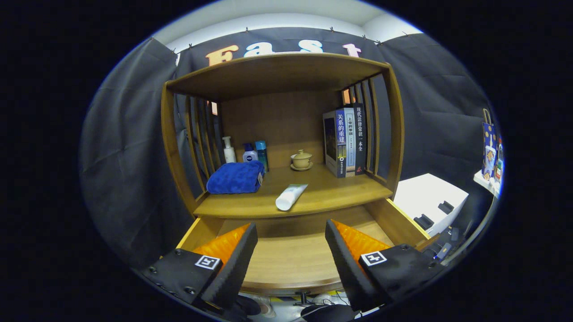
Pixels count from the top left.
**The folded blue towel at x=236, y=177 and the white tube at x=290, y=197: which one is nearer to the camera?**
The white tube.

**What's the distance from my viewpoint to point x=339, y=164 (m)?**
0.461 m.

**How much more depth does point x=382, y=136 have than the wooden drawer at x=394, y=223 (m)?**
0.620 m.

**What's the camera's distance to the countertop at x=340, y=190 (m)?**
0.387 m.

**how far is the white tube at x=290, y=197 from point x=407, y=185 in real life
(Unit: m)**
0.684 m.

